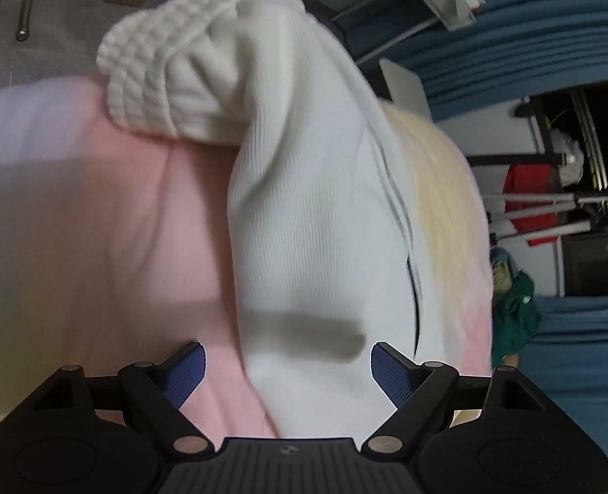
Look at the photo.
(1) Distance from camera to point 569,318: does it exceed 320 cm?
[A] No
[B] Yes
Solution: A
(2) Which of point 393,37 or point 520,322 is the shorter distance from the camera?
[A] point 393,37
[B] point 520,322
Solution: B
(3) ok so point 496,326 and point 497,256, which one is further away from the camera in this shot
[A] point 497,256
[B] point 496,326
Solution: A
